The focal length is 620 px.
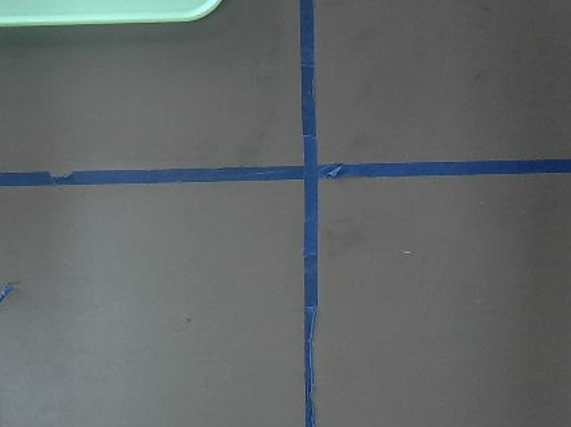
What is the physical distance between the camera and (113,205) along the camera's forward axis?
1.505 feet

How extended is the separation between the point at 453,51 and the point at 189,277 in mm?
257

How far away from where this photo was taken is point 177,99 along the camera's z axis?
453 mm

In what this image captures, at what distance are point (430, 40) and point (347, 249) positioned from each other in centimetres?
16.4

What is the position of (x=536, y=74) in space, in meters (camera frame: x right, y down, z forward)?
(0.185, -0.103, 0.467)

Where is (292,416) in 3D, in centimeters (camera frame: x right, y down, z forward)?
(0.6, 16.1, 48.6)

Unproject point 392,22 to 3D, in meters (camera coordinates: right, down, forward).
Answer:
(0.077, -0.138, 0.457)

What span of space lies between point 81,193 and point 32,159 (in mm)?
42

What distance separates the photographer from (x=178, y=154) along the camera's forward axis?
18.02 inches

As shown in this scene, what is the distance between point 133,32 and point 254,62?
0.289 feet

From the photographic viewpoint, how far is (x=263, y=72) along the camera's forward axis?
1.493 ft

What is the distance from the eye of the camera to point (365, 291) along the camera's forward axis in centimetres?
47.8

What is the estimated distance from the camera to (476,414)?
495mm

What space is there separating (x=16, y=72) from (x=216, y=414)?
29.5 cm

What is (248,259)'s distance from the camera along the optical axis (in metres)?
0.470

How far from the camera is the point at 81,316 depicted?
466 mm

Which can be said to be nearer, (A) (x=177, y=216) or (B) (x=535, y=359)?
(A) (x=177, y=216)

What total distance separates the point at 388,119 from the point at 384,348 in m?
0.176

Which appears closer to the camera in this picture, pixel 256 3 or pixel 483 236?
pixel 256 3

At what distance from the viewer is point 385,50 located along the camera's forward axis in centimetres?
45.9
